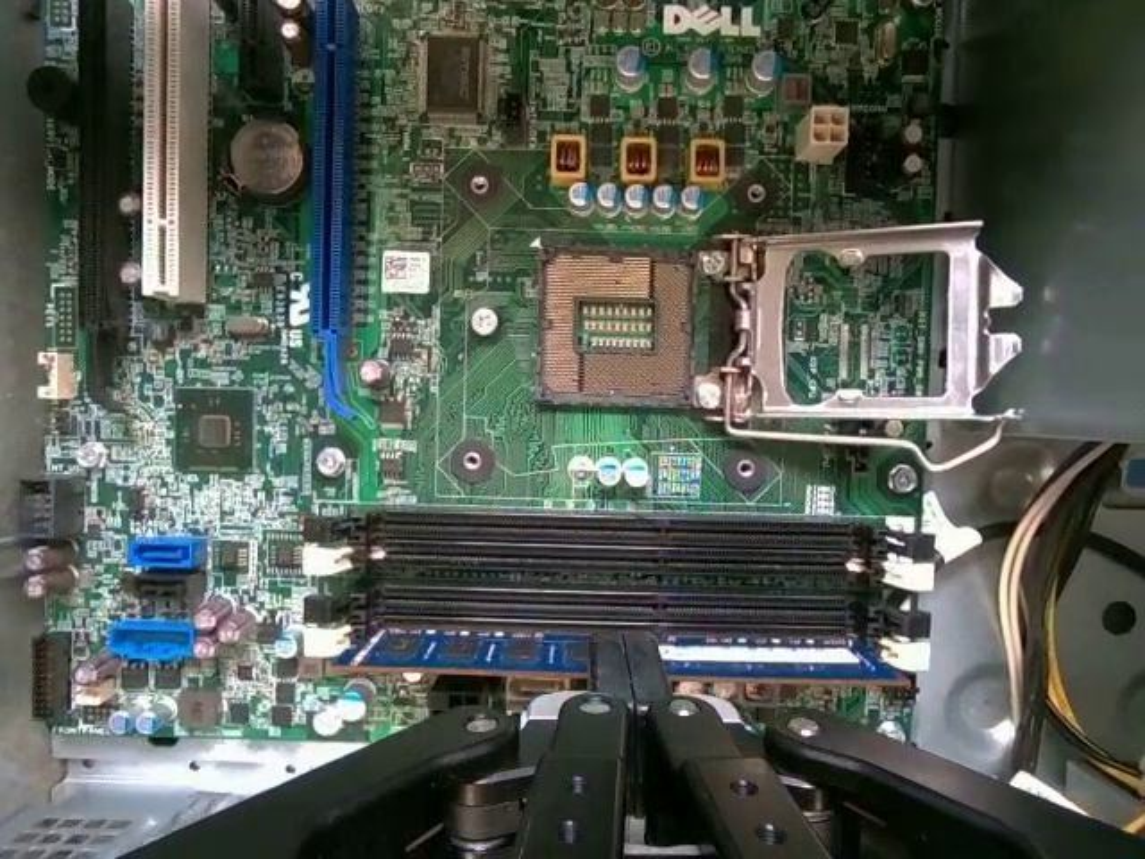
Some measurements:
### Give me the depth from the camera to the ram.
About 179 mm.

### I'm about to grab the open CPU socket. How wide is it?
About 41 mm.

